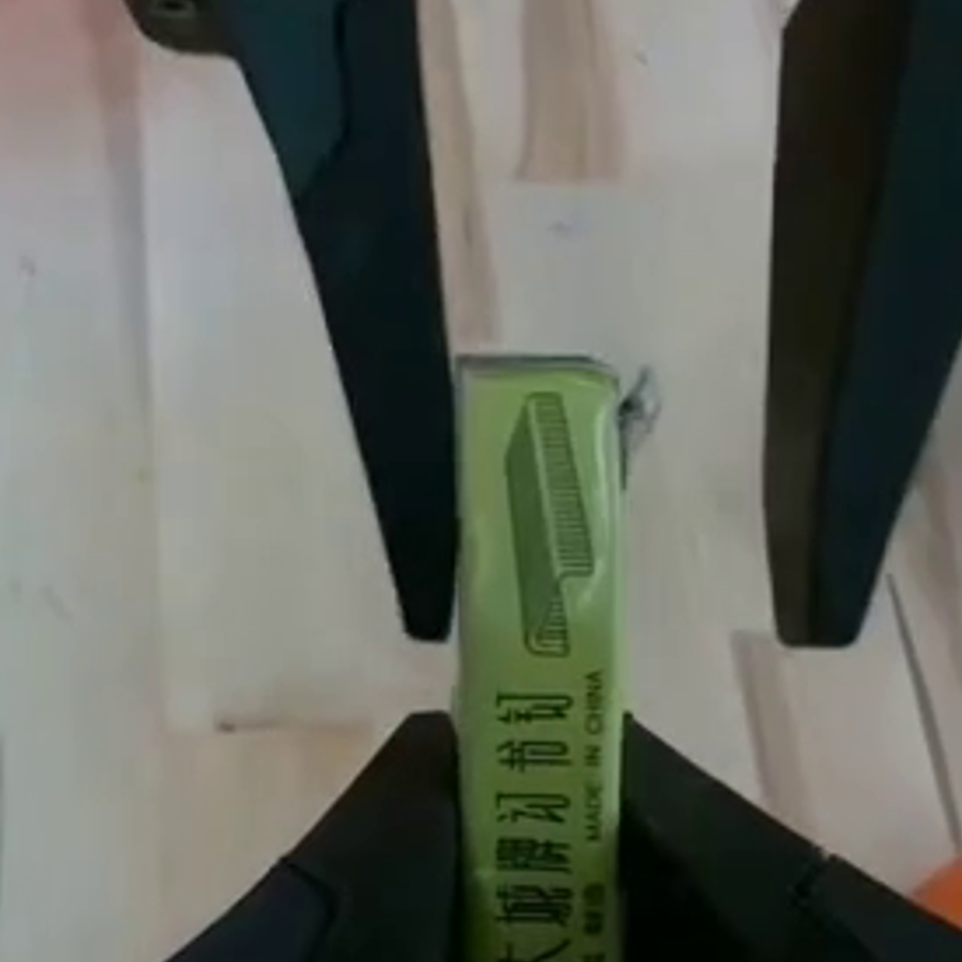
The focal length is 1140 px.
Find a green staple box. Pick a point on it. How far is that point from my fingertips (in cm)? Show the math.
Where the fingertips would meet: at (547, 780), depth ≈ 10.9 cm
Green staple box: at (540, 624), depth ≈ 8.3 cm
Ahead = object depth - fingertip depth = 8.3 - 10.9 = -2.6 cm
Right of the fingertips ≈ -0.3 cm
Down from the fingertips ≈ -1.6 cm
Total distance = √(ahead² + right² + down²) = √((-2.6)² + (-0.3)² + (-1.6)²) = 3.1 cm
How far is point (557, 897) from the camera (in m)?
0.084
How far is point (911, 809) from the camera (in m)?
0.265
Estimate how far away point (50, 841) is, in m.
0.236
